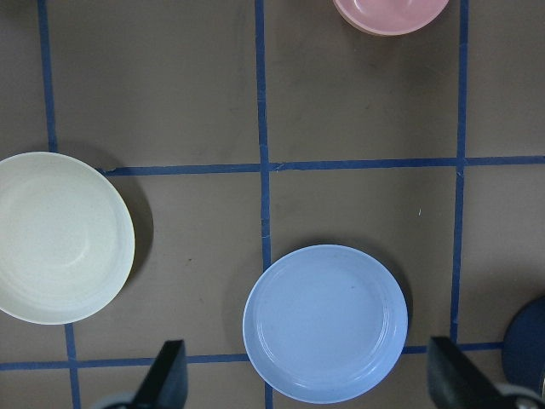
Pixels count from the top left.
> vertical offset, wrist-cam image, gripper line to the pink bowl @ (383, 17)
0.237m up
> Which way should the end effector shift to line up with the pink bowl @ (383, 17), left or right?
right
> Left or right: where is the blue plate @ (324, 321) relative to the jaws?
right
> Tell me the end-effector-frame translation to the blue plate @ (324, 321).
0.051m right, 0.127m down, 0.329m forward
